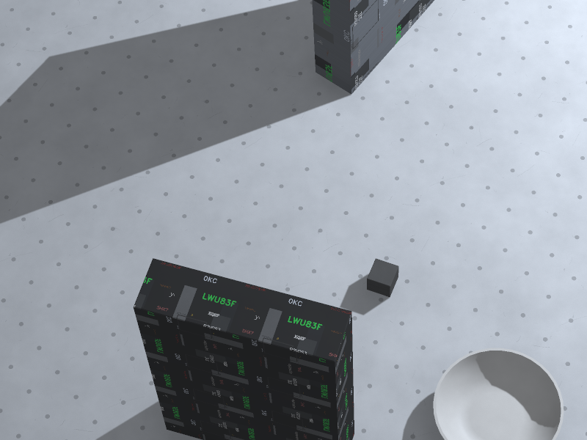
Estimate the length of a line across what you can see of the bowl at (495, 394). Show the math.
Real size ≈ 13.7 cm
Edge pixels: (434, 394), (560, 394)
Size in the image = 560 - 434 = 126 px
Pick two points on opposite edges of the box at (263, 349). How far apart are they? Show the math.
Real size ≈ 21.1 cm
Edge pixels: (144, 349), (352, 349)
Size in the image = 352 - 144 = 208 px
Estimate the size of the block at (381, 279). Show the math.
Real size ≈ 3.7 cm
Edge pixels: (377, 293), (387, 262)
Size in the image = √((387 - 377)² + (293 - 262)²) = 33 px
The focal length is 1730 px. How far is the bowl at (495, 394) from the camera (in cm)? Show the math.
Depth = focal length × real size / size in the image = 1730 × 13.7 / 126 = 188.1 cm
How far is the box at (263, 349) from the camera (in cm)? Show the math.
Depth = focal length × real size / size in the image = 1730 × 21.1 / 208 = 175.5 cm
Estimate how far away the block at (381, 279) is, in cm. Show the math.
Depth = focal length × real size / size in the image = 1730 × 3.7 / 33 = 194.0 cm
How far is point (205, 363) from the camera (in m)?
1.711
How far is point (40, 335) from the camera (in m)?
1.978
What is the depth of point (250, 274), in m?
2.005
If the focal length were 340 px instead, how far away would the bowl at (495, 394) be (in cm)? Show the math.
Depth = focal length × real size / size in the image = 340 × 13.7 / 126 = 37.0 cm
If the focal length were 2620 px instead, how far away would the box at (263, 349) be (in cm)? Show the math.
Depth = focal length × real size / size in the image = 2620 × 21.1 / 208 = 265.8 cm
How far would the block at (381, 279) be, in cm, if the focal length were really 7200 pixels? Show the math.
Depth = focal length × real size / size in the image = 7200 × 3.7 / 33 = 807.3 cm
